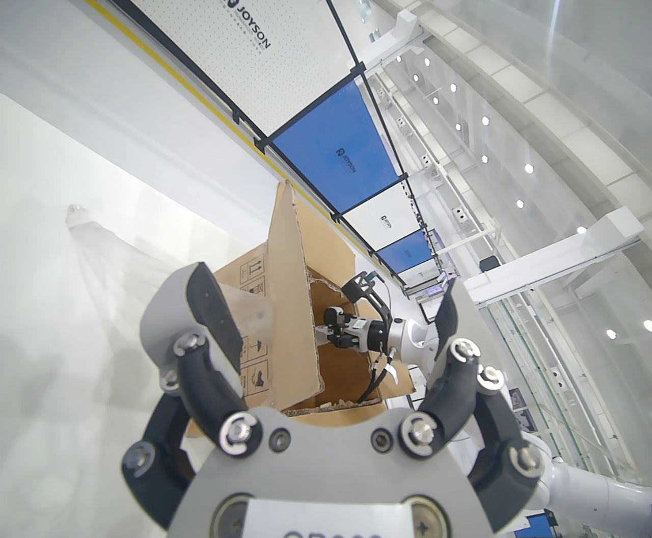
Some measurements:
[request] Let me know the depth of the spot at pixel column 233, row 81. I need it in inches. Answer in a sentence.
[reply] In this image, the depth of the spot at pixel column 233, row 81 is roughly 72.0 in.
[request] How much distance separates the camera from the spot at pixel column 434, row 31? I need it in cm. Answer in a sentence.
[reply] In camera coordinates, the spot at pixel column 434, row 31 has a depth of 564.0 cm.
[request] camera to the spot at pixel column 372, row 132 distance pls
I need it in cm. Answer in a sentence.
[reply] The spot at pixel column 372, row 132 appears at a camera distance of 246.9 cm.
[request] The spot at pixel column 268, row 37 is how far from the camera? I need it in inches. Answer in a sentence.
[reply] The camera sees the spot at pixel column 268, row 37 at a depth of 64.9 in.
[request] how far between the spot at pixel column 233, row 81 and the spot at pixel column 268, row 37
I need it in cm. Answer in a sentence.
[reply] From the spot at pixel column 233, row 81 to the spot at pixel column 268, row 37 it is 40.8 cm.
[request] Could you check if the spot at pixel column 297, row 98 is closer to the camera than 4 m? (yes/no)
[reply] yes
